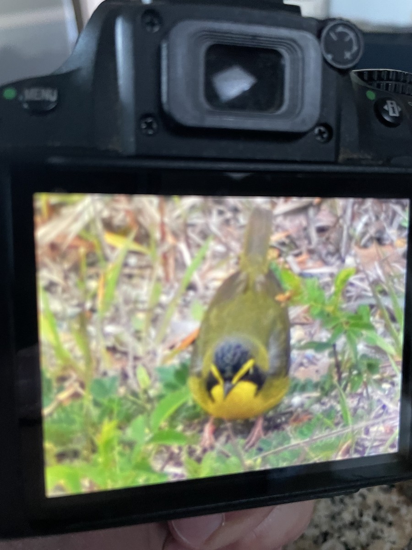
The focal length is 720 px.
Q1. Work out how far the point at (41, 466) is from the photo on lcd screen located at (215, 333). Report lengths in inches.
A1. 1.4 inches

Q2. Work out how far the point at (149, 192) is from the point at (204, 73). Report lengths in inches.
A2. 0.8 inches

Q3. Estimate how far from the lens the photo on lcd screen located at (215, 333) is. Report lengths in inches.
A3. 4.6 inches

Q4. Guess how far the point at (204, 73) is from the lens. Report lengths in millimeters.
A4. 112 millimeters

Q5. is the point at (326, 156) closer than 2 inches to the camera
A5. no

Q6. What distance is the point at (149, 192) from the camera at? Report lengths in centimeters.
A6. 11.2 centimeters

